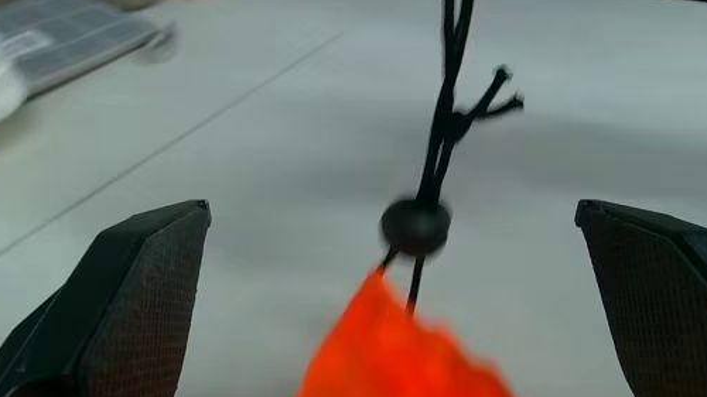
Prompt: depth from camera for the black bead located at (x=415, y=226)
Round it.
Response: 0.13 m

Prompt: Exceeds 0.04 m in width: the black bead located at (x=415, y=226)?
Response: nope

